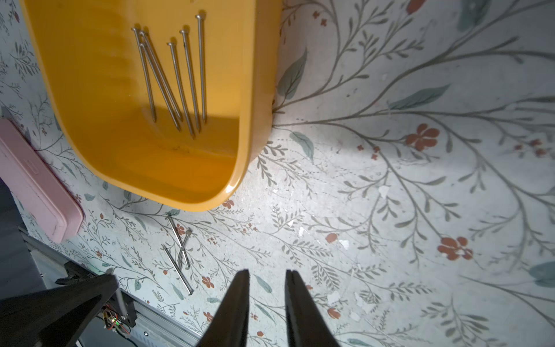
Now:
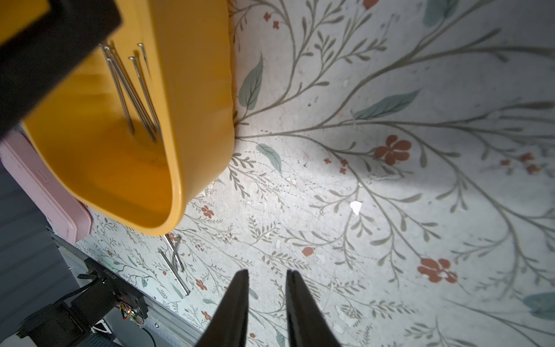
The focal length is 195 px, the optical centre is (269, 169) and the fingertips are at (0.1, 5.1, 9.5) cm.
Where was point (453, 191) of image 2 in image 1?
[474, 173]
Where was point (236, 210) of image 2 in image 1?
[260, 199]
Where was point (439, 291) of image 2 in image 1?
[456, 268]
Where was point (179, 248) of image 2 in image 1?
[188, 242]
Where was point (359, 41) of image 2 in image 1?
[399, 41]
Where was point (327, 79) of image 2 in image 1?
[368, 72]
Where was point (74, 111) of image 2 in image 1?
[101, 92]
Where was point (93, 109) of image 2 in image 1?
[119, 91]
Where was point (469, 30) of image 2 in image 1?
[494, 36]
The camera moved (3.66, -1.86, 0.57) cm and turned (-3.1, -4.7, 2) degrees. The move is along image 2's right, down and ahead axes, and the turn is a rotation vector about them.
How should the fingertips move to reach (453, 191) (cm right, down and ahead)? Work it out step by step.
In image 1: (474, 173)
Lens distortion: small
Without the rotation = (474, 173) rotated by (3.1, 4.7, -2) degrees = (511, 154)
Shift in x = 511 - 453 = 58 px
Pixels from centre = 511 - 269 = 242 px
Depth = (focal length * move right - pixels from centre * move ahead) / shift = (195 * 3.66 - 242 * 0.57) / 58 = (713.7 - 137.94) / 58 = 575.76 / 58 = 9.9 cm
Right of the camera = (x - centre x) * depth / focal length = (453 - 269) * 9.9 / 195 = 9.3 cm
Down from the camera = (y - centre y) * depth / focal length = (191 - 169) * 9.9 / 195 = 1.1 cm
Offset = (right, down, depth) - fingertips = (9.3, 1.1, 9.9) - (0.1, 5.1, 9.5) = (9.2, -4.0, 0.4) cm
Between the fingers? no
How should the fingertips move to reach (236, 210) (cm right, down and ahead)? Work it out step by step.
In image 1: (260, 199)
Lens distortion: small
Without the rotation = (260, 199) rotated by (3.1, 4.7, -2) degrees = (277, 188)
Shift in x = 277 - 236 = 41 px
Pixels from centre = 277 - 269 = 8 px
Depth = (focal length * move right - pixels from centre * move ahead) / shift = (195 * 3.66 - 8 * 0.57) / 41 = (713.7 - 4.56) / 41 = 709.14 / 41 = 17.3 cm
Right of the camera: about -2.9 cm
Down from the camera: about 3.4 cm
Offset = (right, down, depth) - fingertips = (-2.9, 3.4, 17.3) - (0.1, 5.1, 9.5) = (-3.0, -1.7, 7.8) cm
Between the fingers? no
